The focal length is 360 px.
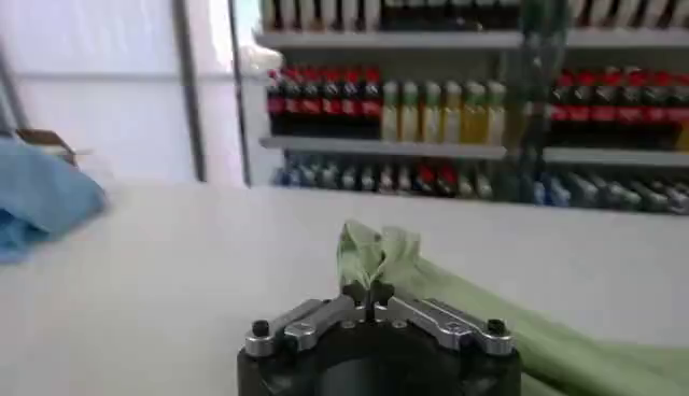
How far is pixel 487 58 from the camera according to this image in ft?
4.61

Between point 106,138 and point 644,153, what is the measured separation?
2628mm

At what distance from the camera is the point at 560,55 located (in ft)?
3.36

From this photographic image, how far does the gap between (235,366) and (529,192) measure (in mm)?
1210

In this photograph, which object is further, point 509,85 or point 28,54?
point 28,54

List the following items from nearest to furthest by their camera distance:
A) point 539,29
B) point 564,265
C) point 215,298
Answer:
point 215,298 < point 564,265 < point 539,29

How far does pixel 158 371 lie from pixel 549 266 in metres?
0.41

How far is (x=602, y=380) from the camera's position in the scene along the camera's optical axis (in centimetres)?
24.4

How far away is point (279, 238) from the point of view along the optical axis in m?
0.46

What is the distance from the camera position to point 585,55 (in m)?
1.32

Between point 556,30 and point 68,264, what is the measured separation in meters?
1.25

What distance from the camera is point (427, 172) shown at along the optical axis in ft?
4.38

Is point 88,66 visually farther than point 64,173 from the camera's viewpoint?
Yes

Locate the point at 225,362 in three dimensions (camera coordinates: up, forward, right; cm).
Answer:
(-12.3, 27.3, -9.3)

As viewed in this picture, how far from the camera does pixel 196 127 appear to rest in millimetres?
2031

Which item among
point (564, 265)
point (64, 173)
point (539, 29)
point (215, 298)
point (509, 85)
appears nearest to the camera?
point (215, 298)

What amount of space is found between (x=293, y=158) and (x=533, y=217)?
1.21 m

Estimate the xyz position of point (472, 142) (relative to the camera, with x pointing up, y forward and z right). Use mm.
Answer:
(212, 1250, 446)

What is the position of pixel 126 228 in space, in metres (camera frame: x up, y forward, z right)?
(-0.035, 0.480, -0.298)

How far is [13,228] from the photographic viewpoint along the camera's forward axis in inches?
17.15

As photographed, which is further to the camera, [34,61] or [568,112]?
[34,61]

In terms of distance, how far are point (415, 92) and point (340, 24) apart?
35.2 centimetres

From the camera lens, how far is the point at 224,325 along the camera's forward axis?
0.31 metres
